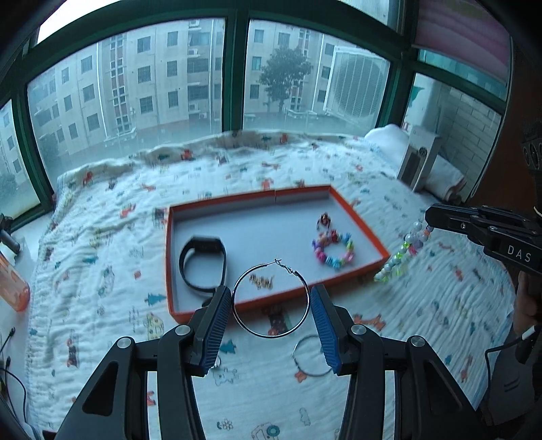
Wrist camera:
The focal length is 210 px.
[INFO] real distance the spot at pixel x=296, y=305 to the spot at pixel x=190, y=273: 14.2cm
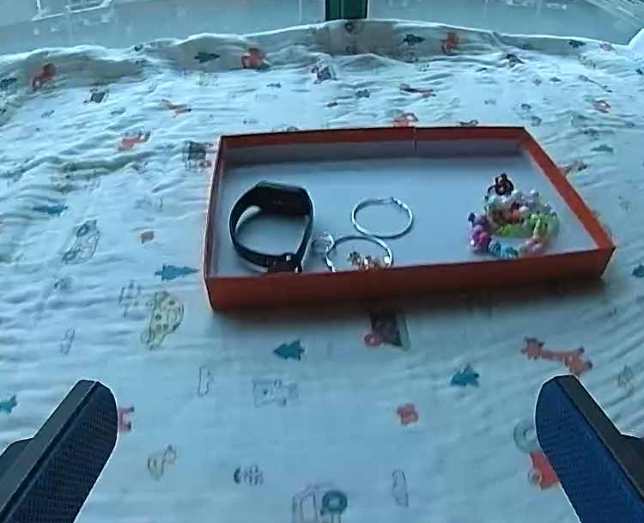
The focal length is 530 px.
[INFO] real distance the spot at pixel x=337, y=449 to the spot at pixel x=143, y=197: 28.6cm
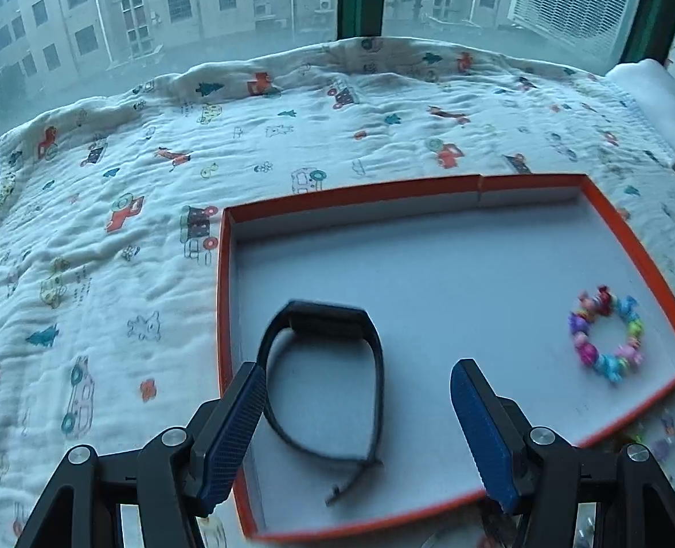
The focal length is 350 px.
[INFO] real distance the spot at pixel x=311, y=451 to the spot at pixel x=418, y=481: 5.4cm
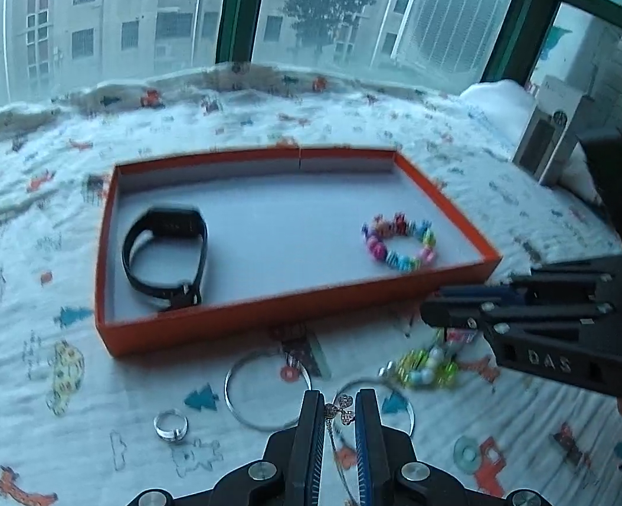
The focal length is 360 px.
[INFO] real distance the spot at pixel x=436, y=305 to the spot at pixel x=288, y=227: 14.4cm
